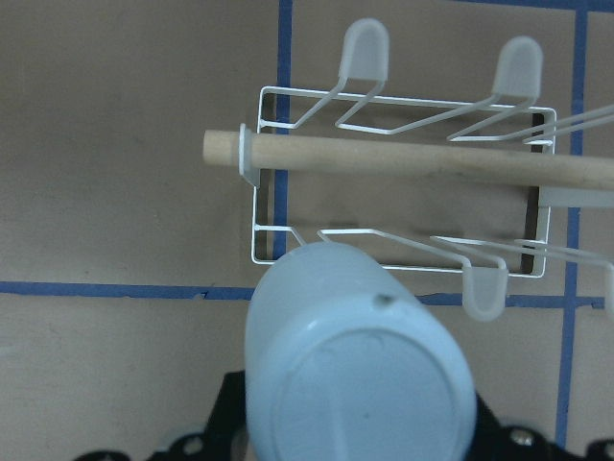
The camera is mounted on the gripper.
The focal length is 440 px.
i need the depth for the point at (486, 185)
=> 0.351 metres.
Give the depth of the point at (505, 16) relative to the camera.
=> 0.345 metres.
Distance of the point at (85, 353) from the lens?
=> 0.339 metres.
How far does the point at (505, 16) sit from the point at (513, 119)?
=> 0.080 metres.
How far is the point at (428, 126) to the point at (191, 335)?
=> 0.246 metres.
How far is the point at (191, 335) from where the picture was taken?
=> 0.344 metres.
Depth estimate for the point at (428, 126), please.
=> 0.346 metres.
